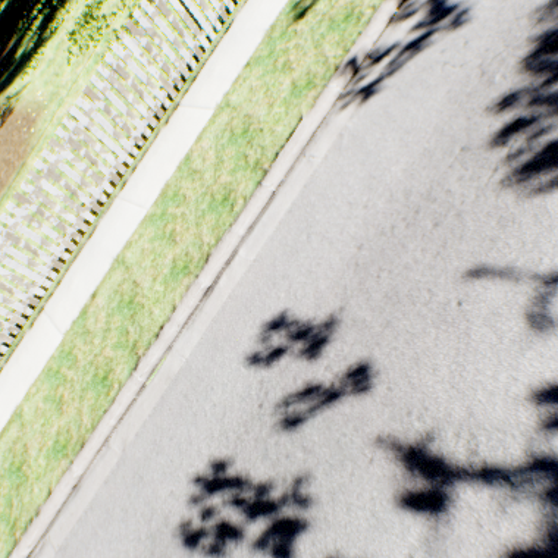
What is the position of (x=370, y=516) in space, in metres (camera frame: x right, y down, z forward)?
(0.65, 1.70, 3.23)

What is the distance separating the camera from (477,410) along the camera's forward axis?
3.27 m

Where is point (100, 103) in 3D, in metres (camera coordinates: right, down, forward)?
(-2.82, -2.68, 7.56)

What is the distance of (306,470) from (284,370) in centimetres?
96

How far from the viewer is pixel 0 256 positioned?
279 inches

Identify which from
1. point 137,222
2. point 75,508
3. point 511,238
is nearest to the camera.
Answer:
point 511,238

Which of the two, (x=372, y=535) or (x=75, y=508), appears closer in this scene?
(x=372, y=535)

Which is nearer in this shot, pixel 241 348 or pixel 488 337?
pixel 488 337

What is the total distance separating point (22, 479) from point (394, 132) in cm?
596

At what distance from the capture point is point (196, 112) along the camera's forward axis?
299 inches

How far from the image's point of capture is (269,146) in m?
6.03

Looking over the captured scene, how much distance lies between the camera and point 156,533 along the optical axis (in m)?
4.08

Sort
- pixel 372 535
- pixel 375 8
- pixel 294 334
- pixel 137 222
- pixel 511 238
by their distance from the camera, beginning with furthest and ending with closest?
pixel 137 222 → pixel 375 8 → pixel 294 334 → pixel 511 238 → pixel 372 535

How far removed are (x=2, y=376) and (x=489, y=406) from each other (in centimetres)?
711

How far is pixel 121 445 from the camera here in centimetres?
496

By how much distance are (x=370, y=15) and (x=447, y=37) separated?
1174 millimetres

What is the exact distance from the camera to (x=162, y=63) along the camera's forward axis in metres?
8.06

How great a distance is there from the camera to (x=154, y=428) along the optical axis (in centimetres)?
481

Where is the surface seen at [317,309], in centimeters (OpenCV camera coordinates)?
(35, 31, 447)

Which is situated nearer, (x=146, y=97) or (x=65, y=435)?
(x=65, y=435)

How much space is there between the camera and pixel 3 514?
17.4ft

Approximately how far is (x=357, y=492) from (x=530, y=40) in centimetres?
418

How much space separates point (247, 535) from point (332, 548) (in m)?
0.77
